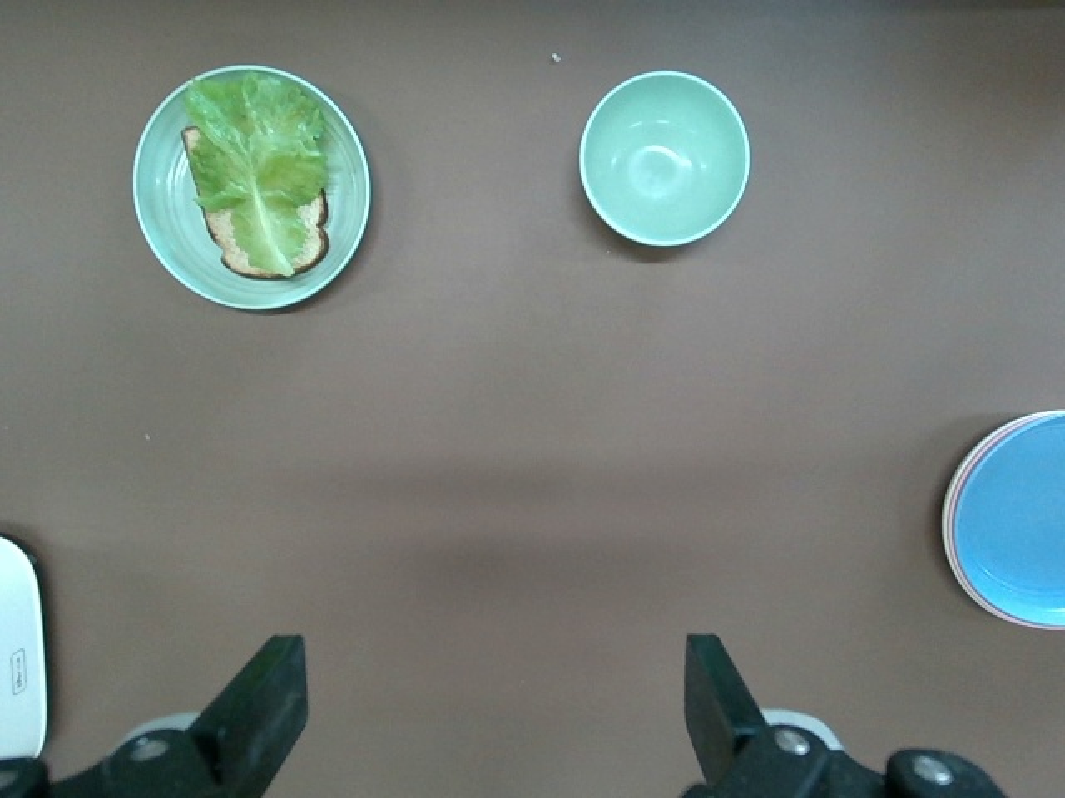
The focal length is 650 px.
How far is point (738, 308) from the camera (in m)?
0.567
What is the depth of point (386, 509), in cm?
58.5
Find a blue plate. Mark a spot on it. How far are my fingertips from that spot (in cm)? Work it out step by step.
Where the fingertips would meet: pixel (497, 649), depth ~ 16.4 cm
Blue plate: pixel (1020, 519), depth ~ 56.9 cm
Forward = object depth - fingertip depth = 56.9 - 16.4 = 40.5 cm
Right of the fingertips ~ 44.1 cm
Down from the fingertips ~ 3.9 cm
Straight-line distance = sqrt(forward**2 + right**2 + down**2) = sqrt(40.5**2 + 44.1**2 + 3.9**2) = 60.0 cm
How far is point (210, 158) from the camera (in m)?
0.527
